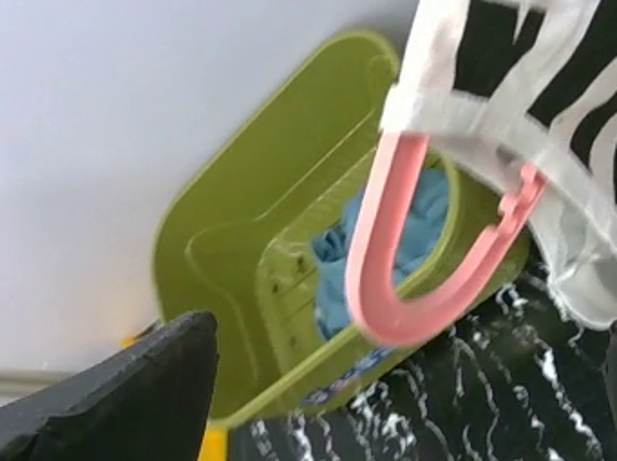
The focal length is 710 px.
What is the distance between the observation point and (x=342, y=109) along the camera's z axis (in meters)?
0.78

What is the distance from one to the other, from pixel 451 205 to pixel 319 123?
0.28 m

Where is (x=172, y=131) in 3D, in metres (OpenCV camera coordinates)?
(-0.140, -0.104, 0.774)

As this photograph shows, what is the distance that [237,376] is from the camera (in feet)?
2.64

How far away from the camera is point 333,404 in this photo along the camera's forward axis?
2.519 feet

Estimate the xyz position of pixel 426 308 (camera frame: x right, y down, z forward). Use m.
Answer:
(0.043, 0.028, 0.254)

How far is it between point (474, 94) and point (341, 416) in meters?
0.65

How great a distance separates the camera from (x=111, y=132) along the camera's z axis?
755mm

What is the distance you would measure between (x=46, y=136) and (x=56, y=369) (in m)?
0.53

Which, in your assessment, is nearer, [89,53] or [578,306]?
[578,306]

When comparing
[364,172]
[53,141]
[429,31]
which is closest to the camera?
[429,31]

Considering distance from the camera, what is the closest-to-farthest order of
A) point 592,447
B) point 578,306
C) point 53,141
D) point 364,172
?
point 578,306 → point 592,447 → point 53,141 → point 364,172

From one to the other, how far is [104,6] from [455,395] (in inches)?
19.10

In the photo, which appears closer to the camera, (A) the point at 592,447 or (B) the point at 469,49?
(B) the point at 469,49

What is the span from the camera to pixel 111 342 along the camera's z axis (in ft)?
3.70

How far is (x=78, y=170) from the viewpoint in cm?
78.9

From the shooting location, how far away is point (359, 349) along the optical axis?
649 mm

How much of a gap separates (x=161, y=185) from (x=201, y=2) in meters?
0.26

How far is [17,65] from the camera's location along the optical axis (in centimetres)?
65.9

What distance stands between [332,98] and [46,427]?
2.275ft

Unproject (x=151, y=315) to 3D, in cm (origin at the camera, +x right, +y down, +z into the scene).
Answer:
(-22.9, 12.6, 109.0)

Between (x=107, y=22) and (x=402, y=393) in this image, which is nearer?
(x=107, y=22)

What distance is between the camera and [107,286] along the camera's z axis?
3.252 ft
